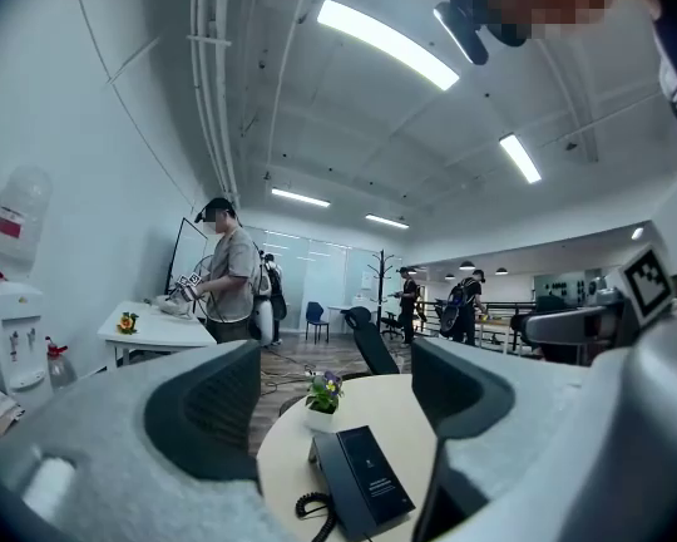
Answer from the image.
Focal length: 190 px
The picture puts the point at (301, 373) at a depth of 2.33 m.
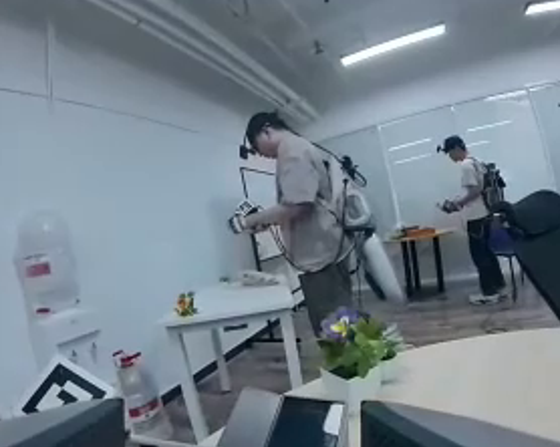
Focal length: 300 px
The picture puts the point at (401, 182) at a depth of 4.32 m.
